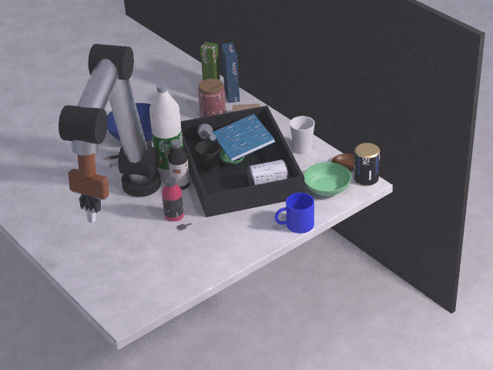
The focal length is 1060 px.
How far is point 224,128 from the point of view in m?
3.29

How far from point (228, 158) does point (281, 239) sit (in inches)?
16.34

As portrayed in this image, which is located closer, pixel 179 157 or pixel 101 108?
pixel 101 108

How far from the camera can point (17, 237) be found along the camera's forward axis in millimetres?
3027

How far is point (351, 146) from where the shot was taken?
3.81m

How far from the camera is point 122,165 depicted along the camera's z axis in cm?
310.7

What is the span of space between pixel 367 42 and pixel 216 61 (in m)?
0.50

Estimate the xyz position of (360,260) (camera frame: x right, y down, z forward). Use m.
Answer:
(0.432, 0.284, 3.993)

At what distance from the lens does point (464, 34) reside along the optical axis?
10.210 feet

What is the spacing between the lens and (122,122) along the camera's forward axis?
296.0 cm

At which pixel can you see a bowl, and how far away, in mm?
(327, 178), 3174 mm

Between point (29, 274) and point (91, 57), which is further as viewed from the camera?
point (29, 274)

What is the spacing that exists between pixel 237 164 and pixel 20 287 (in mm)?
1164

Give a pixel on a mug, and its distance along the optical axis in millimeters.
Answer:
(298, 213), 2944 millimeters

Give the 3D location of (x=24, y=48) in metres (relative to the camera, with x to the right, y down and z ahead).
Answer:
(-0.818, -0.503, 3.889)

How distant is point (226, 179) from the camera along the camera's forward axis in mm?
3196

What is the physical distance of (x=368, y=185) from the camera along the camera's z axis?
10.308 feet

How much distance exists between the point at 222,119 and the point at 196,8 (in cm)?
104.8

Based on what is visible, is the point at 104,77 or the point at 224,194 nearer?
the point at 104,77
